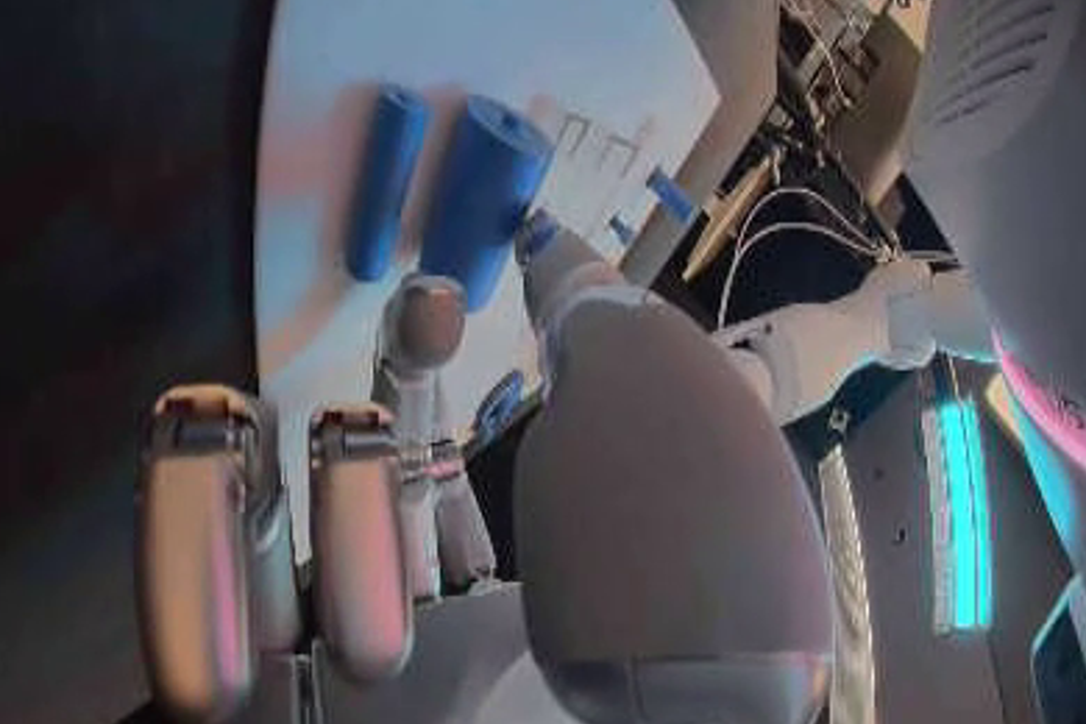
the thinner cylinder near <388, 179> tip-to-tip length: 5 cm
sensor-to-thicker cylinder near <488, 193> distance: 11 cm
